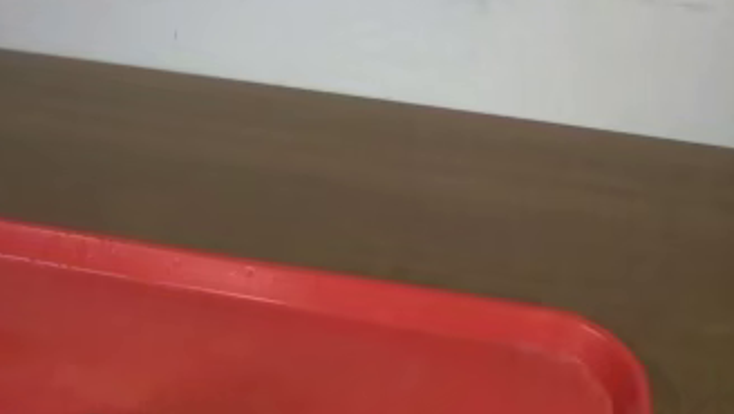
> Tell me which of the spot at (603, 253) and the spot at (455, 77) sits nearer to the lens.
spot at (603, 253)
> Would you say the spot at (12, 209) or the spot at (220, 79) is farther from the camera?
spot at (220, 79)
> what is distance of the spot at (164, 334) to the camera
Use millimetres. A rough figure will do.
369
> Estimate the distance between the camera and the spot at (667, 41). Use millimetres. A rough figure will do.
555
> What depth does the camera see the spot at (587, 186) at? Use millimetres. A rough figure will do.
514
